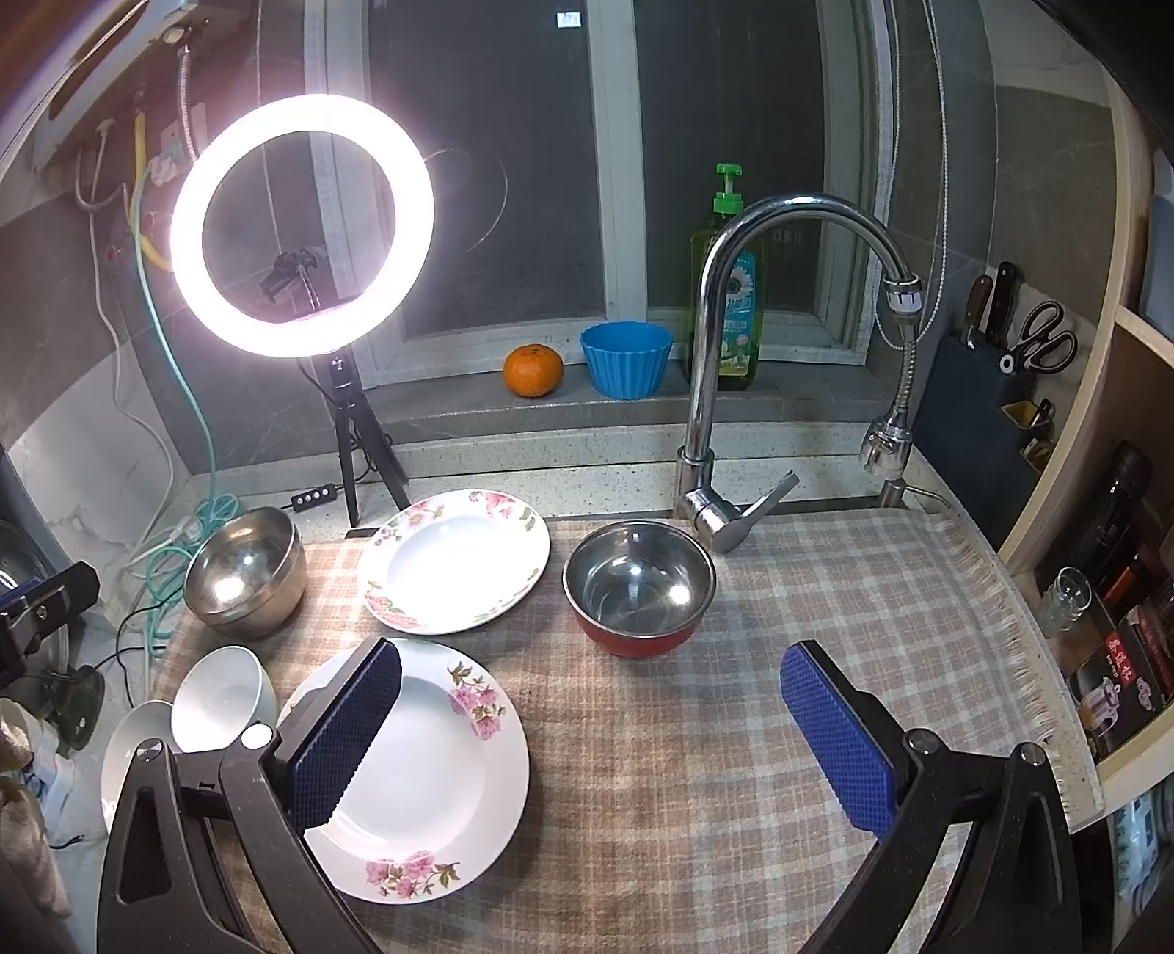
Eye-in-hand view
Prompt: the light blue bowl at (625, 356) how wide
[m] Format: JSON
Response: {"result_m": 0.093}

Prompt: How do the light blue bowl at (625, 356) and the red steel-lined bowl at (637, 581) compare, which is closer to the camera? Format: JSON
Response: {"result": "red steel-lined bowl"}

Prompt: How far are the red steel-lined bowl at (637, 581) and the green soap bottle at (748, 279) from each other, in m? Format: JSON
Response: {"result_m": 0.357}

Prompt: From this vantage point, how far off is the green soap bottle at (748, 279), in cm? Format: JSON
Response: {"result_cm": 44.5}

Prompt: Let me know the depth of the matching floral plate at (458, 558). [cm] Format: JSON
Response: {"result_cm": 42.6}

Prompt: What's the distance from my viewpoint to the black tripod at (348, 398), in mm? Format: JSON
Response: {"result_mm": 421}

